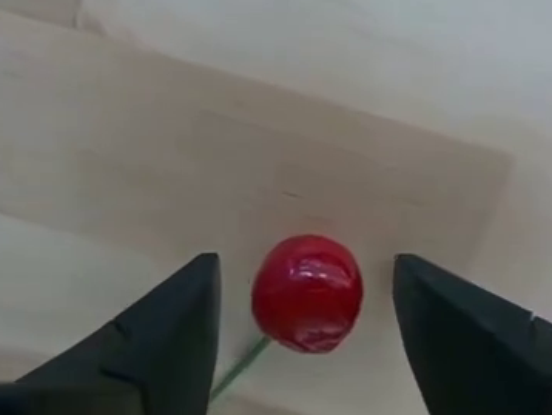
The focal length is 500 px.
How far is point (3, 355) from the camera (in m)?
0.122
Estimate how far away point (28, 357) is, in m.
0.122
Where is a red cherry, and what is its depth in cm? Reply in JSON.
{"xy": [307, 292], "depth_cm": 9.6}
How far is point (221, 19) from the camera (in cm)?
10.4
